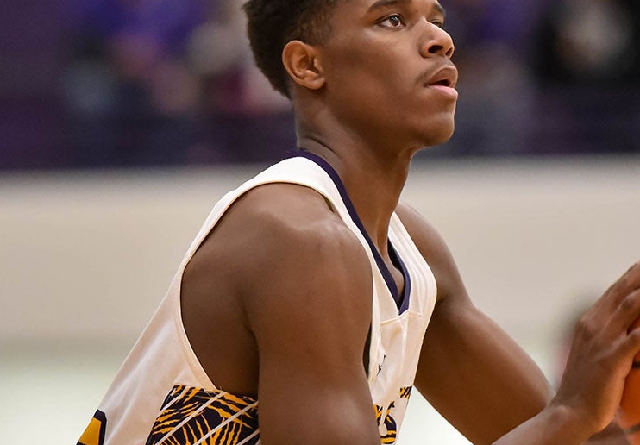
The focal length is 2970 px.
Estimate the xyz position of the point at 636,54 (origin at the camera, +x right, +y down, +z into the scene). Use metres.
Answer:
(2.14, -1.14, 20.13)

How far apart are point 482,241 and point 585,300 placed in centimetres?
273

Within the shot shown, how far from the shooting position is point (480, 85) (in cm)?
2014

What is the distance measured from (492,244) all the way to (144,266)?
2.33m

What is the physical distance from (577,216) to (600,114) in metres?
0.70

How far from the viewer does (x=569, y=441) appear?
18.1 feet

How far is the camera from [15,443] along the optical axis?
869 inches

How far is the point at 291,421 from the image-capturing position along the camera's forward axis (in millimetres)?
5529

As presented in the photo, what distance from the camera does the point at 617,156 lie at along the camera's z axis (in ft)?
65.1

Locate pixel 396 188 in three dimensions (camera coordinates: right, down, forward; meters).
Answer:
(0.17, -0.08, 6.57)

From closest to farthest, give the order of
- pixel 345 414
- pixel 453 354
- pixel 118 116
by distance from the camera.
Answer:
pixel 345 414, pixel 453 354, pixel 118 116

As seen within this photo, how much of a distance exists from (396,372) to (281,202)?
58cm

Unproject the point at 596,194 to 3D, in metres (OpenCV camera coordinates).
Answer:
(1.82, -0.19, 19.59)

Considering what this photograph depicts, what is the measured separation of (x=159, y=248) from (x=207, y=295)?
1384 cm

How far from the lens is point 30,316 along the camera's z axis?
788 inches

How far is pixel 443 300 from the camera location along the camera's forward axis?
7.32 meters

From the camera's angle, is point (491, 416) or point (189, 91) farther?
point (189, 91)

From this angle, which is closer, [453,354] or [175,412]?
[175,412]

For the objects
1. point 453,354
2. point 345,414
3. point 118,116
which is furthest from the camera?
point 118,116

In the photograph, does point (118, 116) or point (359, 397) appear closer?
point (359, 397)

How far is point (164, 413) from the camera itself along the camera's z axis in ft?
20.0

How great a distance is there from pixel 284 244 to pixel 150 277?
14182 millimetres

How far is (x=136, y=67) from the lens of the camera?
66.4 ft
